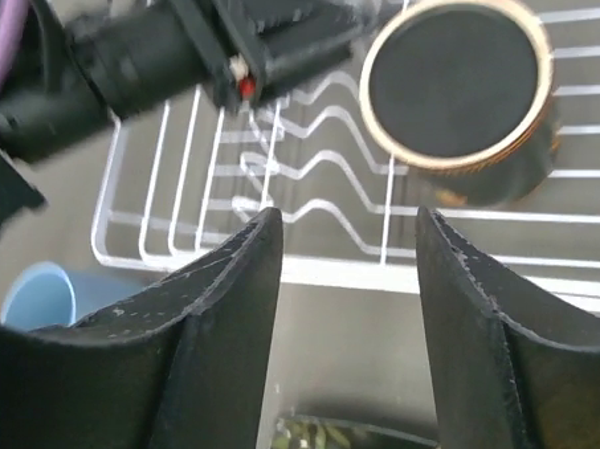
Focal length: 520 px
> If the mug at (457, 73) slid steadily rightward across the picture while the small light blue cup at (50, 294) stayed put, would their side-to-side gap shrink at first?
no
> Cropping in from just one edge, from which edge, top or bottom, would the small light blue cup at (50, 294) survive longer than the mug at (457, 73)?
top
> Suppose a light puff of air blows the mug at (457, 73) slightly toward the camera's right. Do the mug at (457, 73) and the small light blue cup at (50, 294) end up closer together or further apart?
further apart
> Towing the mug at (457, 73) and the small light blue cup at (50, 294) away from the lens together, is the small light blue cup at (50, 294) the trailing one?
no
